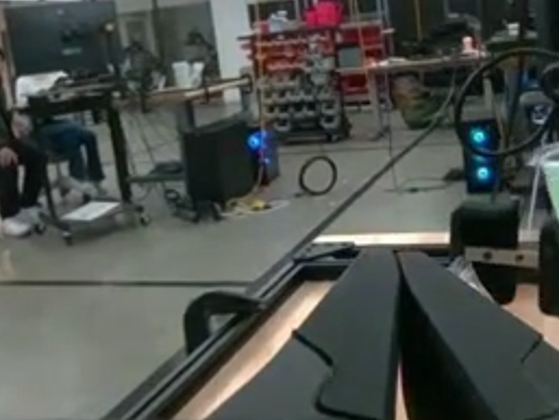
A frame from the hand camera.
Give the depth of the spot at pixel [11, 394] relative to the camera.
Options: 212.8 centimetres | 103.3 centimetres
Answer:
212.8 centimetres
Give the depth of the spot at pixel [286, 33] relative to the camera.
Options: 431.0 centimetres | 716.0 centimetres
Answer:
431.0 centimetres
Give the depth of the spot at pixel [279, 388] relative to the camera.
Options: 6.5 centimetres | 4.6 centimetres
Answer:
6.5 centimetres
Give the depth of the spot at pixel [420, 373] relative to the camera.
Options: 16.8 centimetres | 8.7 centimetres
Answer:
8.7 centimetres
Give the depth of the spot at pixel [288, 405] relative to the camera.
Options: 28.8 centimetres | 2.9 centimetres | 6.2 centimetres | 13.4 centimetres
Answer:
6.2 centimetres
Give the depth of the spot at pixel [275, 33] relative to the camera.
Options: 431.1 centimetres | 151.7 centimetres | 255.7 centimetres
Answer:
431.1 centimetres
